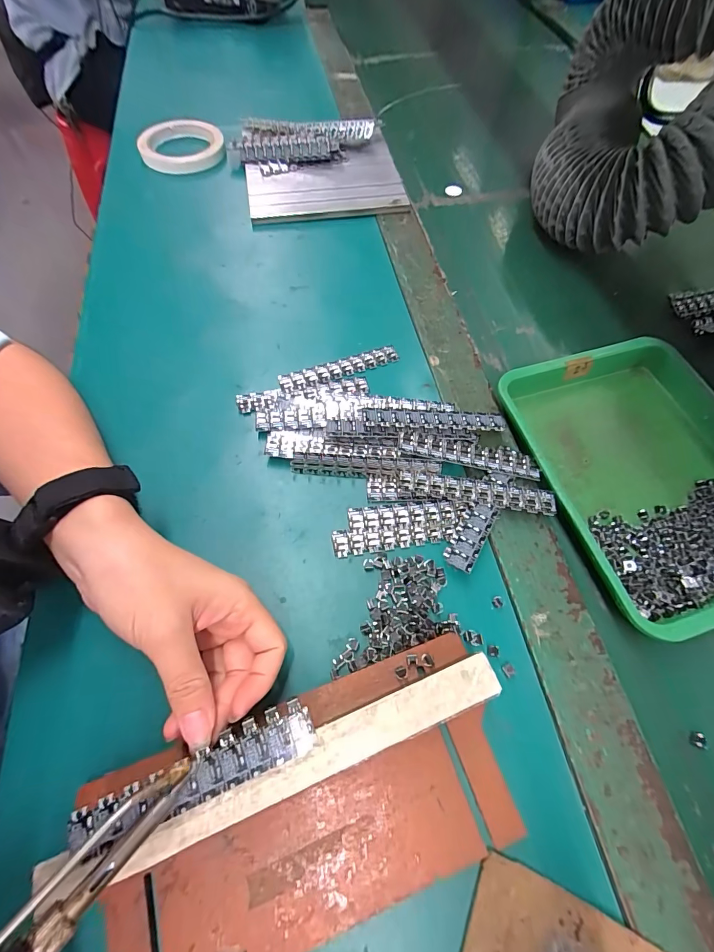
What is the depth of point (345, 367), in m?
0.337
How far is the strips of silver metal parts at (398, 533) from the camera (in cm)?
27.7
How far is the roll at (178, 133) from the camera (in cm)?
48.5
